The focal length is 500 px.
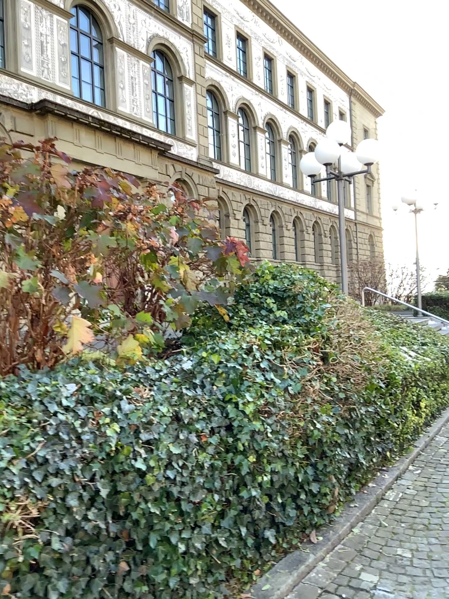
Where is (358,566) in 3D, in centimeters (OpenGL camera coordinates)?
(83, -168, -306)

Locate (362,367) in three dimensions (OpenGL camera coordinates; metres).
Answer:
(1.23, -0.66, -4.41)

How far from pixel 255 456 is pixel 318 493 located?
834 mm

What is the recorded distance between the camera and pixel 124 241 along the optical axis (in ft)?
10.0

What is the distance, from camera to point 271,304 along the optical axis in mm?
4055

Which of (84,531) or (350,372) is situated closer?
(84,531)

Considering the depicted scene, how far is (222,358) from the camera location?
10.1 feet

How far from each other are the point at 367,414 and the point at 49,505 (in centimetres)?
316

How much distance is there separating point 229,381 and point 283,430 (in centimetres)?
48

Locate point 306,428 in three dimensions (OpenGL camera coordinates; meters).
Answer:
(0.57, -0.92, -3.40)

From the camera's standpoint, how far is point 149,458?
89.8 inches

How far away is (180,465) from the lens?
2.43 metres

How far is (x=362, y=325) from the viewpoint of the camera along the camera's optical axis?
496 centimetres

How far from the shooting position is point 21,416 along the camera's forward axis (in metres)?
1.99

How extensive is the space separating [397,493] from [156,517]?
2.64 meters

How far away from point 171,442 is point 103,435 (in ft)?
1.21

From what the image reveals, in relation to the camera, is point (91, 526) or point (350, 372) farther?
point (350, 372)

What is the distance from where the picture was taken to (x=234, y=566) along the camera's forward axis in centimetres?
264

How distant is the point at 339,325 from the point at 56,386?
277cm

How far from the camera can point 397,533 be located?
3.49m
